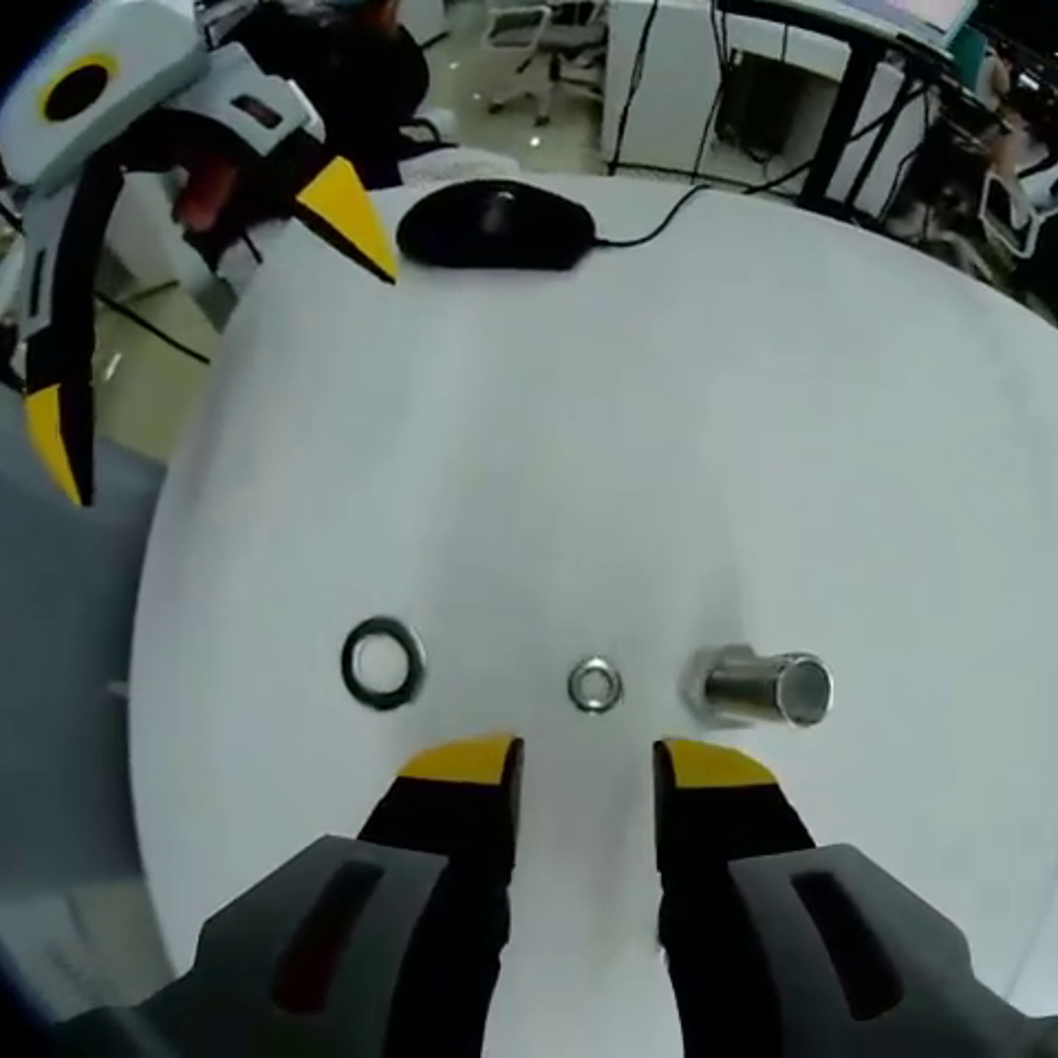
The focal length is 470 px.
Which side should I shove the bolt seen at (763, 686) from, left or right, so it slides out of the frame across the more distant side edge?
right
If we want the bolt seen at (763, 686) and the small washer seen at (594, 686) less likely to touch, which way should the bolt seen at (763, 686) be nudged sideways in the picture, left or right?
right
